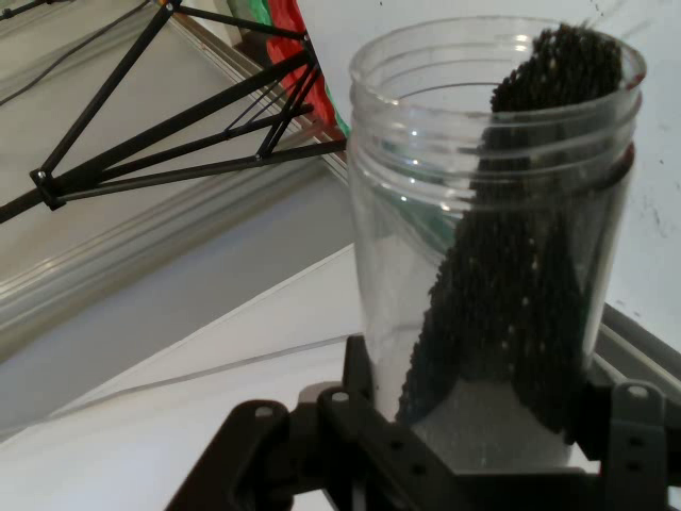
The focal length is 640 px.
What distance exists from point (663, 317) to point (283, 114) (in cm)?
64.8

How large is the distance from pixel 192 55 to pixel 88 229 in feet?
3.47

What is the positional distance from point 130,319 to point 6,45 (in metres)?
2.86

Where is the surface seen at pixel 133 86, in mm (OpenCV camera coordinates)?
(-692, -567, 2173)

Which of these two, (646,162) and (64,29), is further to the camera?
(64,29)

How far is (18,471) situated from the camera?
879mm

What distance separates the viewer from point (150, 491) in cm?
77.7

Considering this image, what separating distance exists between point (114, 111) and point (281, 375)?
147.9cm

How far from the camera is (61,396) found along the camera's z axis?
0.97 metres

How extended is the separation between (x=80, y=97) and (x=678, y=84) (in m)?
2.33

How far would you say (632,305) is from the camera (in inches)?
17.63

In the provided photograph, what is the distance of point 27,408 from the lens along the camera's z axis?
981mm

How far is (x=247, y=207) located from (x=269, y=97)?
0.36 meters

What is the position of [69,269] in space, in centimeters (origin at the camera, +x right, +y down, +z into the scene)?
(-48.8, 2.6, 117.1)

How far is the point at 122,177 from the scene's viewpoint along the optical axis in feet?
3.50

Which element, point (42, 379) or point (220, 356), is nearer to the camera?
point (220, 356)

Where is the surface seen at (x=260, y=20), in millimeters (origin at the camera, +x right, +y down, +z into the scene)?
(-154, -454, 1250)

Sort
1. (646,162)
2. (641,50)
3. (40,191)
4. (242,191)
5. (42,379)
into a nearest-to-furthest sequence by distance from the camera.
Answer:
(641,50) → (646,162) → (40,191) → (42,379) → (242,191)

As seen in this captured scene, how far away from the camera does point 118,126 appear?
1916 mm

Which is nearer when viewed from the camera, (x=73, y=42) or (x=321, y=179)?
(x=321, y=179)

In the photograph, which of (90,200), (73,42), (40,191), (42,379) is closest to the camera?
(40,191)

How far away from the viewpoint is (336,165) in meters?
1.15

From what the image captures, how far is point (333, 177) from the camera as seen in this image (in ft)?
3.96
